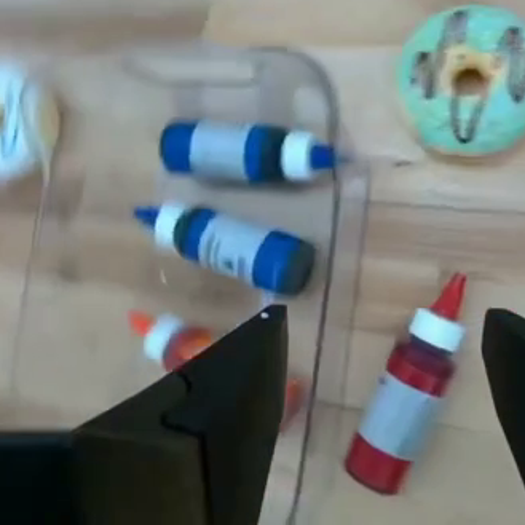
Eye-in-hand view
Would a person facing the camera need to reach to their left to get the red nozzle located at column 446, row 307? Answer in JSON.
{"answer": "yes"}
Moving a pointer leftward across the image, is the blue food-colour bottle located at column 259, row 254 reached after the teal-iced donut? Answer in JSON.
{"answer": "yes"}
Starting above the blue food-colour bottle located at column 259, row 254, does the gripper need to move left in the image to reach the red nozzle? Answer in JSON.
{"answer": "no"}
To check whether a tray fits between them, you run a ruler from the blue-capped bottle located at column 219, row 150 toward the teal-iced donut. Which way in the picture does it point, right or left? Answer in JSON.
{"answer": "right"}
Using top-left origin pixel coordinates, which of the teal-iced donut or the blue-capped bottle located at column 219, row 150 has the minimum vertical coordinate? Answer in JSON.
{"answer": "the teal-iced donut"}
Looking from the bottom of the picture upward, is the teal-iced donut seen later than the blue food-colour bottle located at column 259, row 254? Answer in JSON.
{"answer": "yes"}
